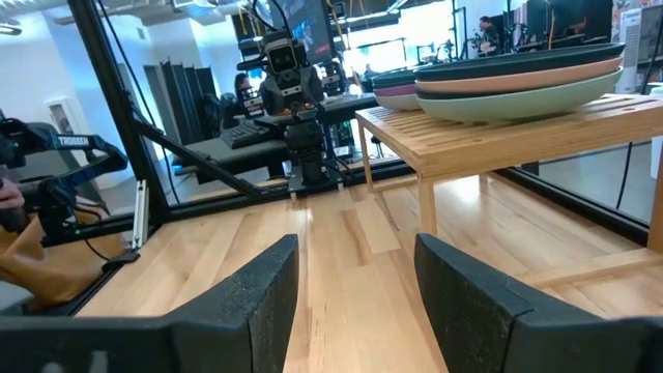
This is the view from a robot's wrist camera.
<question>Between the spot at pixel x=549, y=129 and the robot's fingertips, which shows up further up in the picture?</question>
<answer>the spot at pixel x=549, y=129</answer>
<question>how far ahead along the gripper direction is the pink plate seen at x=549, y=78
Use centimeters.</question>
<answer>20.3</answer>
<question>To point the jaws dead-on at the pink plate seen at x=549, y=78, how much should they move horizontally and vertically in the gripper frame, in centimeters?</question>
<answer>right: 17.6; up: 4.5</answer>
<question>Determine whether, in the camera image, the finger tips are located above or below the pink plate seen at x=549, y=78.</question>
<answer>below</answer>
